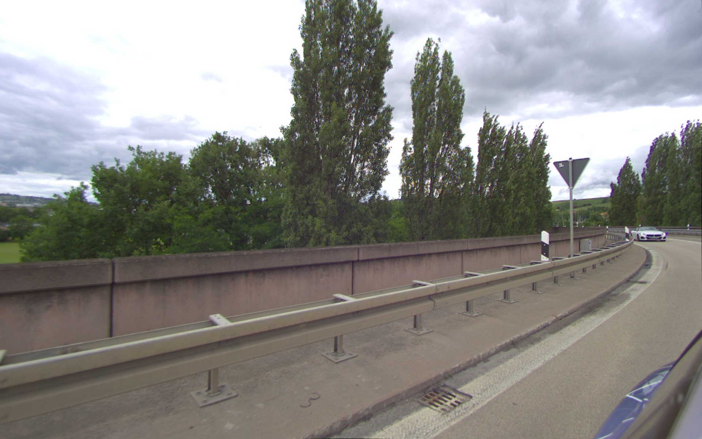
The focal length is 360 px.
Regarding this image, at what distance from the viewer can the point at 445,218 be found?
89.9 ft

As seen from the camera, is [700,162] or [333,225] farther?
[700,162]

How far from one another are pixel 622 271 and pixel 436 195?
54.3 feet

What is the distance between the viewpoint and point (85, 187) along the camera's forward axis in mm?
21749

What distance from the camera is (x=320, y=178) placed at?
798 inches

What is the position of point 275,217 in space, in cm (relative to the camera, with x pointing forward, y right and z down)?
(2648, -519, 17)

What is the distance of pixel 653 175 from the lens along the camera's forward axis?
214ft

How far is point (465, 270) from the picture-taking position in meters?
7.34

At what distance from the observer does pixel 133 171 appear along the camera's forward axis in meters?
23.2

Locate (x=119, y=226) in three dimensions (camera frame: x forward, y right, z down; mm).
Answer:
(20659, -12899, 629)

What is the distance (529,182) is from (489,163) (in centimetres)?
1181

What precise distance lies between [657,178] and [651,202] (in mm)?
4303

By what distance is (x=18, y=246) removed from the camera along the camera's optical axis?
20.0m

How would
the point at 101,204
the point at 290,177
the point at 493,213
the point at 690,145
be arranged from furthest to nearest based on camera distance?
the point at 690,145, the point at 493,213, the point at 101,204, the point at 290,177

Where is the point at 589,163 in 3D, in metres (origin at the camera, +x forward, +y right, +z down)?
(8.97, 6.02, -1.23)

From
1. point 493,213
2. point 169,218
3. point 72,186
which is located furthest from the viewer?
point 493,213

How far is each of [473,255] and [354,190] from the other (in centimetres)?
1112

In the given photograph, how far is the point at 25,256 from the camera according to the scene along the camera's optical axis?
812 inches

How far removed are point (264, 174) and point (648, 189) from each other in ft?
243

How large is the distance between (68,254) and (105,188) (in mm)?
5640

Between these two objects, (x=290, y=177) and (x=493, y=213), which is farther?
(x=493, y=213)

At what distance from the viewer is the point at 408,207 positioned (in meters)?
28.1

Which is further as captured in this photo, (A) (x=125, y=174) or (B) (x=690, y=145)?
(B) (x=690, y=145)
